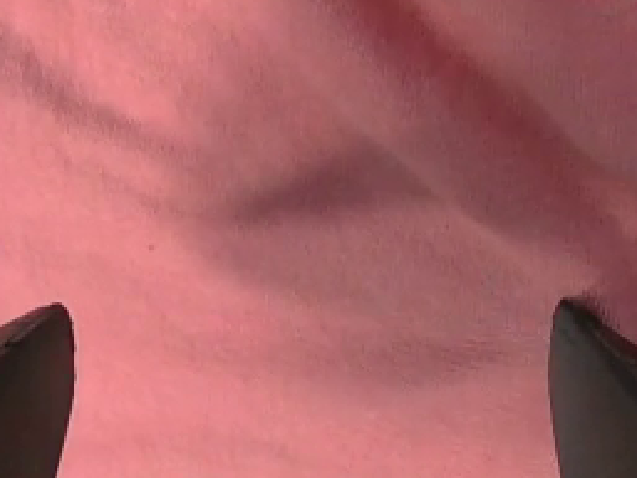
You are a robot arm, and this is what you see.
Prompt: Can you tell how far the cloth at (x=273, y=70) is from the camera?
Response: The depth is 150 mm.

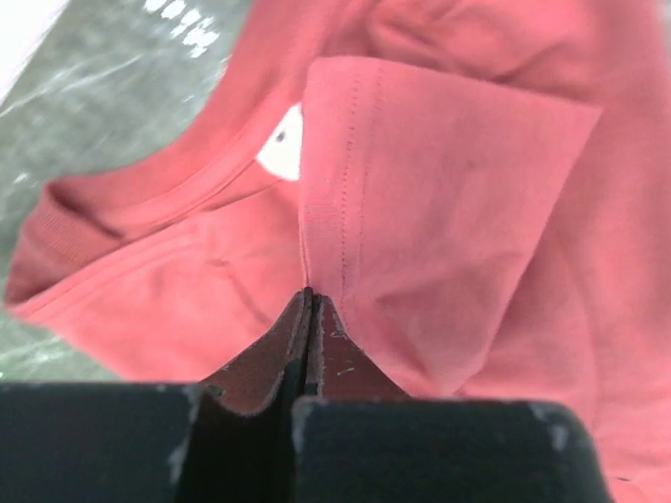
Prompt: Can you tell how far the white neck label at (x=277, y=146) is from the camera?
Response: The depth is 179 mm.

